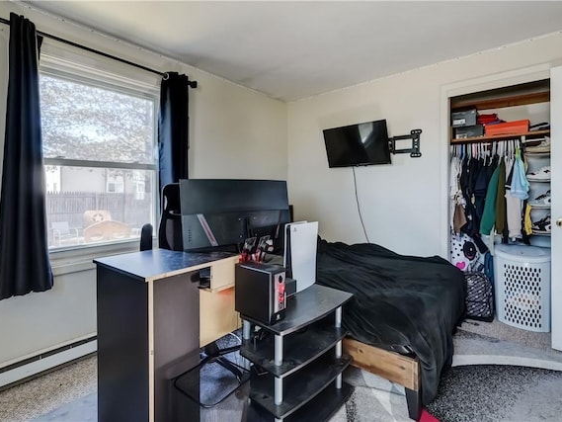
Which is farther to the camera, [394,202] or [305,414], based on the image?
[394,202]

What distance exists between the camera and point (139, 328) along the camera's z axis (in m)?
1.28

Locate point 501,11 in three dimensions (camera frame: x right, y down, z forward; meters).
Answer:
(1.51, -1.36, 2.00)

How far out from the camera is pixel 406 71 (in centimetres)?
305

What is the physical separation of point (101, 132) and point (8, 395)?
1.85m

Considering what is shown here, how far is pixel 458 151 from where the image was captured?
2.95 m

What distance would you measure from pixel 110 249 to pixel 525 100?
3.91 metres

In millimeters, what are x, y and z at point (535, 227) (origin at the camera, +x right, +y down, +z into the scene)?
(2237, 147, 2552)

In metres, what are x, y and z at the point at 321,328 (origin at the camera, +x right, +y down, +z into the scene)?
(0.24, 0.69, 1.77)

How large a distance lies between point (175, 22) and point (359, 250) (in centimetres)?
261

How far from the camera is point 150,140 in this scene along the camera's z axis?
9.21 ft

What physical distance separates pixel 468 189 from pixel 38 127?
3.43m

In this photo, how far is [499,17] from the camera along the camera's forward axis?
6.79ft

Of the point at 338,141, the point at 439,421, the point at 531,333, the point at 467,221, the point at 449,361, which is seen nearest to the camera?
the point at 439,421

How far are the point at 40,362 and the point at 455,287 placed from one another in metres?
3.02

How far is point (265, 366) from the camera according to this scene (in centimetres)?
144

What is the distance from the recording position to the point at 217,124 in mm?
3306

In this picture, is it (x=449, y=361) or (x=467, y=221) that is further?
(x=467, y=221)

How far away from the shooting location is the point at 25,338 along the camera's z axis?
2.09 metres

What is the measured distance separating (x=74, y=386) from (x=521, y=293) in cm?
334

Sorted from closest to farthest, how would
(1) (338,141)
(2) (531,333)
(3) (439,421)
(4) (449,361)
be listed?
(3) (439,421) < (4) (449,361) < (2) (531,333) < (1) (338,141)

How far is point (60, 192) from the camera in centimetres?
229

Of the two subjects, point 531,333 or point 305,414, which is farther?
point 531,333
